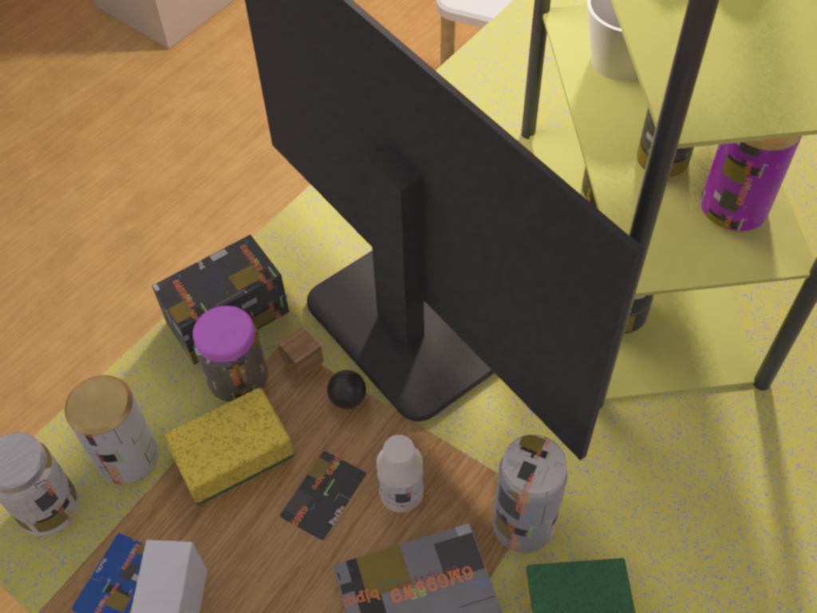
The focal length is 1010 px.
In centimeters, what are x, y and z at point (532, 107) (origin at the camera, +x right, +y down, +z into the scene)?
(15.7, -25.2, 128.5)

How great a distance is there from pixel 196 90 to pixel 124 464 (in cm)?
158.4

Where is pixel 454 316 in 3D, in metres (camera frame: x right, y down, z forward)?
(0.047, 0.010, 1.047)

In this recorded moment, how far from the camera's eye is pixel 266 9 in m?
1.02

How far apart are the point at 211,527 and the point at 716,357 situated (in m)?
0.58

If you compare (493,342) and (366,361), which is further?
(366,361)

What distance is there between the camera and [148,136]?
236.0 centimetres

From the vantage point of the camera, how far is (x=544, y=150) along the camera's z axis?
1.31 meters

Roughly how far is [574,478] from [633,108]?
0.40m

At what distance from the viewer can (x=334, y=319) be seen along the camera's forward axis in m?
1.16

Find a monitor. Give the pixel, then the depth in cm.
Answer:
(442, 226), 95.1 cm

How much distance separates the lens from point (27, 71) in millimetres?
2491

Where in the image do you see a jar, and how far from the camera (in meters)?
(34, 485), 0.959 meters

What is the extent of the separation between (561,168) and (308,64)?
42.0cm

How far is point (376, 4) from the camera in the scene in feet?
8.55

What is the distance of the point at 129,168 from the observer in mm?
2305

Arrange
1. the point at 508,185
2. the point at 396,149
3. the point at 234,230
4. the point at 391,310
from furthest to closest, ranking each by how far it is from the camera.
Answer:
1. the point at 234,230
2. the point at 391,310
3. the point at 396,149
4. the point at 508,185

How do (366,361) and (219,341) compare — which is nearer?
(219,341)

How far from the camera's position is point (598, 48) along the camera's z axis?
3.521 feet
